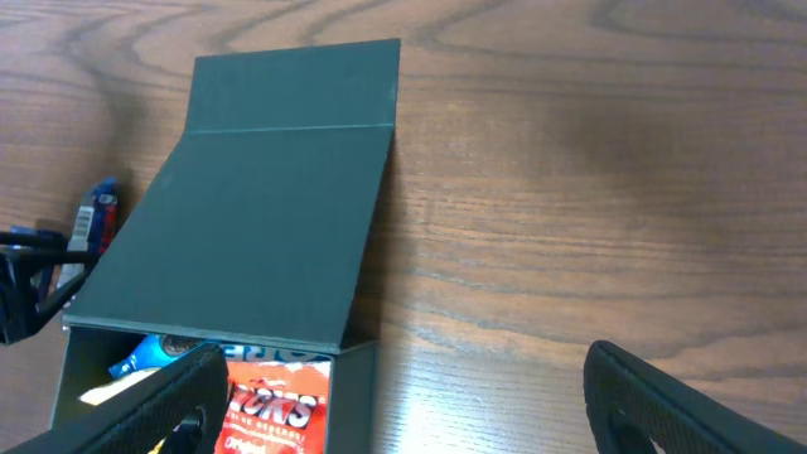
(1) How far must I push the gripper forward so the fingertips line up with the lid at column 231, row 262, in cm? Return JSON.
Solution: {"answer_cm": 16.5}
(2) What's the lateral misalignment of the lid at column 231, row 262 relative to the jaws, in cm? Return JSON. Count right as positive.
Solution: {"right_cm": -11.3}
